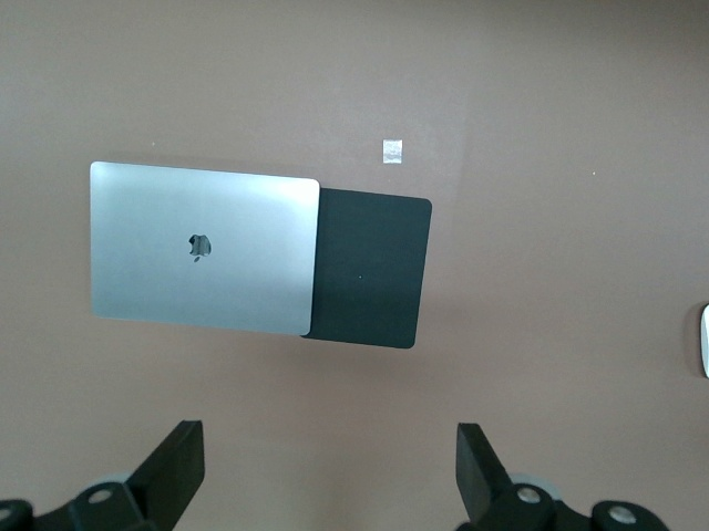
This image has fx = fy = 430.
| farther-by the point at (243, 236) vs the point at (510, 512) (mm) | 471 |
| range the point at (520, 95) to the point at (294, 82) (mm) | 289 |
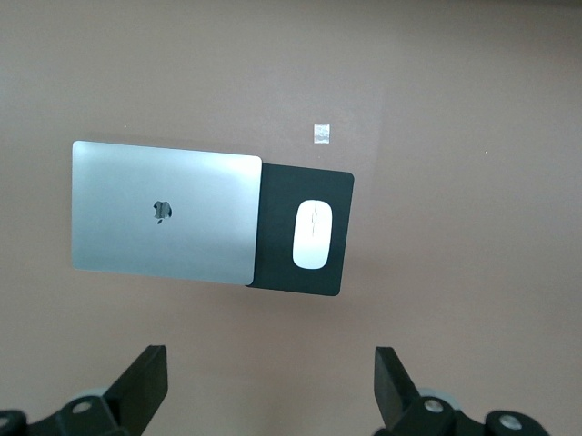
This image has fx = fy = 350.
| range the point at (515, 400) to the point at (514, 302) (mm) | 177 |
